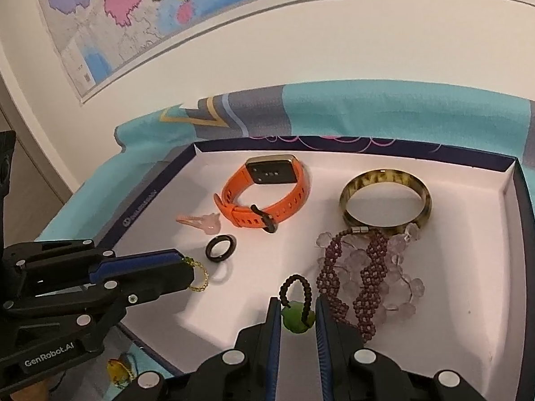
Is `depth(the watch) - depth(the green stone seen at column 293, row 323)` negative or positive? Positive.
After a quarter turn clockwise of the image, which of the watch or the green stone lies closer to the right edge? The watch.
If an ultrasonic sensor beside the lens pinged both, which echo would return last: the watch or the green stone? The watch.
